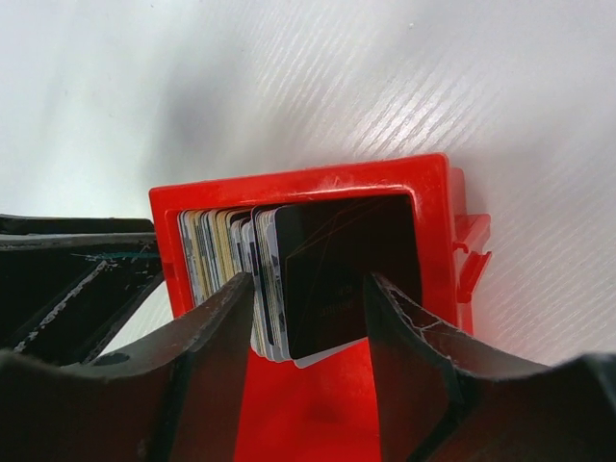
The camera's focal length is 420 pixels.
range to the spot at pixel (520, 251): 6.9 inches
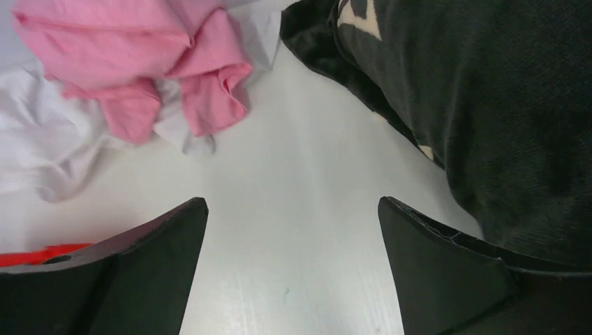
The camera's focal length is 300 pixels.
range to the spot at pixel (506, 153): 7.7 inches
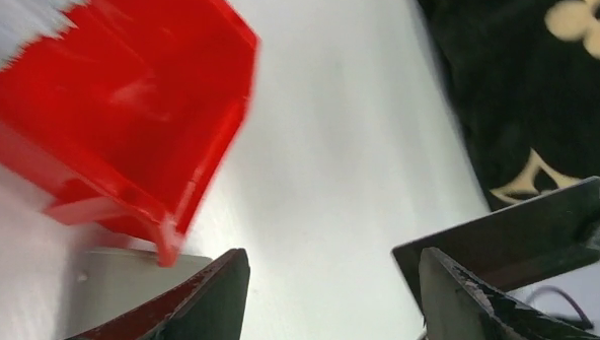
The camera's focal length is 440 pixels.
range to the spot at pixel (265, 286): 12.8 inches
